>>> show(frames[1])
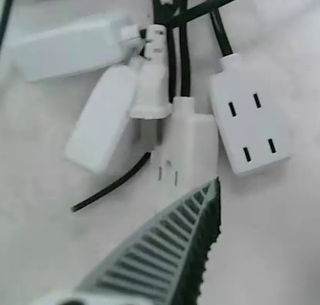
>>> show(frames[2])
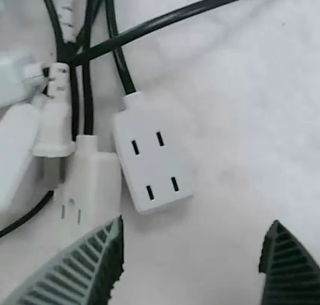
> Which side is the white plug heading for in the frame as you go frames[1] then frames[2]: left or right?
left
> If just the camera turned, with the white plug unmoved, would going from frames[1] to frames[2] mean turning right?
yes
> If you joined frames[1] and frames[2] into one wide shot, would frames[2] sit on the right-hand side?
yes
